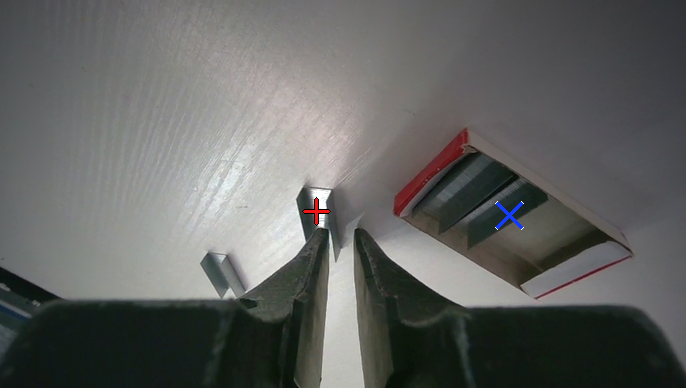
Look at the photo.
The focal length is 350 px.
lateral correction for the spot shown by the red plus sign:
left
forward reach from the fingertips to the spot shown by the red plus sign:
0.6 cm
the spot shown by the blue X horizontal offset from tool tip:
right 5.6 cm
